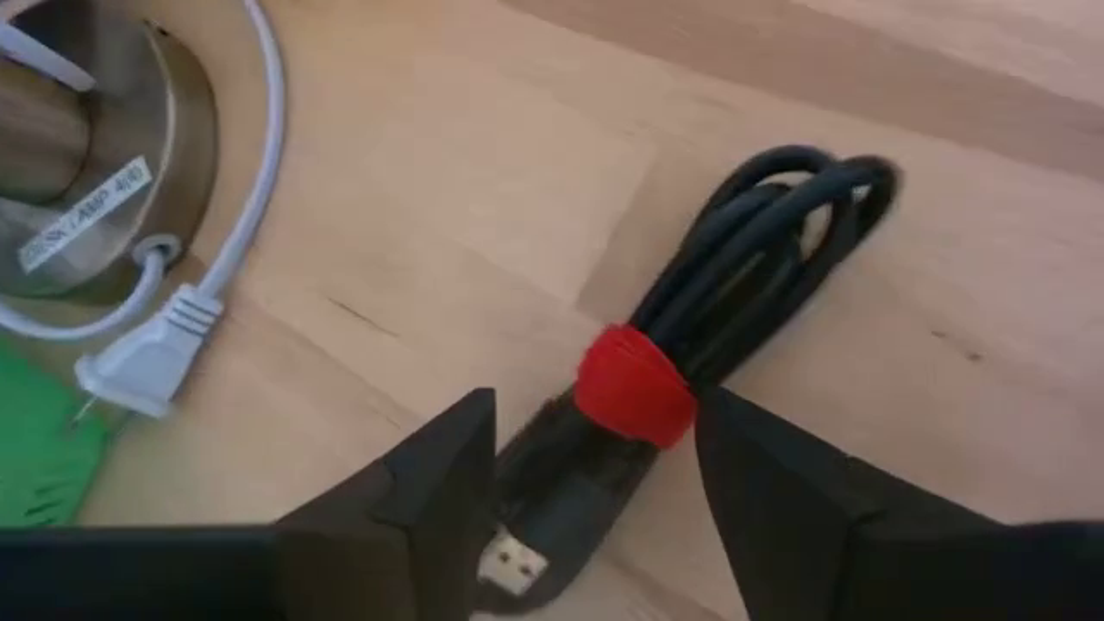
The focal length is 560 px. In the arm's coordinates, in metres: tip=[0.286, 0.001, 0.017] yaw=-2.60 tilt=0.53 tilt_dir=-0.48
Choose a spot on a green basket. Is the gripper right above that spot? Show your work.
Green basket: at (52, 449)
Spot straight below the gripper: (600, 408)
Offset right in the image: about -0.156 m
Offset up in the image: about -0.016 m
Image right, in the arm's axes = (cos(yaw), sin(yaw)) = (cos(-2.60), sin(-2.60)) = (-0.857, -0.516)
Image up, in the arm's axes = (-sin(yaw), cos(yaw)) = (0.516, -0.857)
Move = offset right * image right + offset up * image up = -0.156 * (-0.857, -0.516) + (-0.016) * (0.516, -0.857) = (0.125, 0.094) m
New position = tip + move = (0.286, 0.001) + (0.125, 0.094) = (0.411, 0.095) m
Length of the move = sqrt(0.125^2 + 0.094^2) = 0.156 m
Lined up (within 0.02 m)? 0.156 >= 0.02, so no
